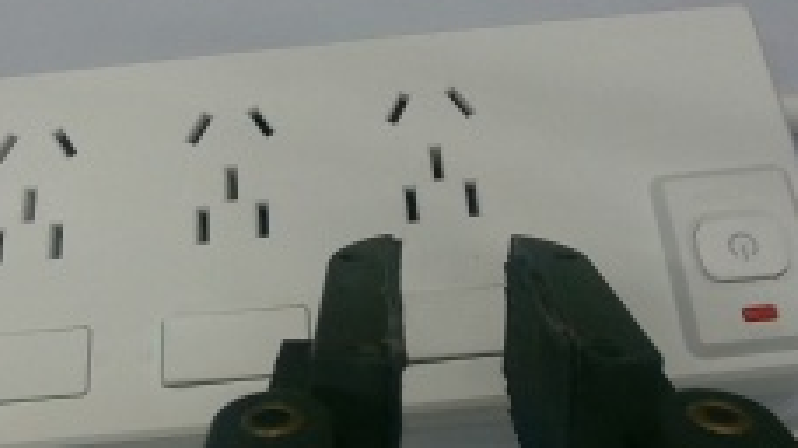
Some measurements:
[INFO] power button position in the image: [743, 246]
